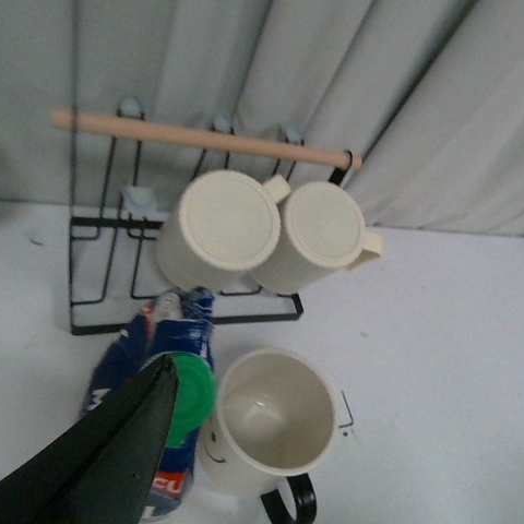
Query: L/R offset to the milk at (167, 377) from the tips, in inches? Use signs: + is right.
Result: -1.5
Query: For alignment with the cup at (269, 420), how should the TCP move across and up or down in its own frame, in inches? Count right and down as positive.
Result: (-1.7, 9.4)
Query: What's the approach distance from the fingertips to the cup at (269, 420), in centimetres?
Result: 18.8
